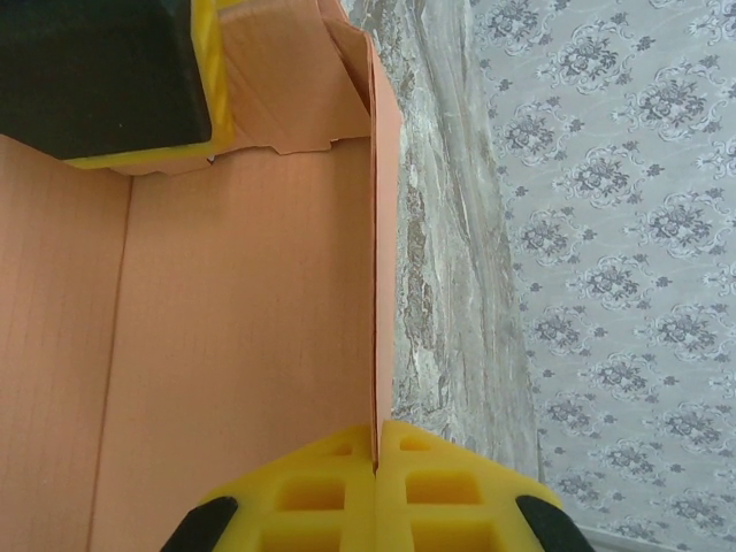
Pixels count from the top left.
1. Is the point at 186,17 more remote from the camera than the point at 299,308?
No
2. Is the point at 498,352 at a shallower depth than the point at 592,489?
Yes
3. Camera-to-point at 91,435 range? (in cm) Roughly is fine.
14
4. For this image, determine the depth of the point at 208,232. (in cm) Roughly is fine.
14
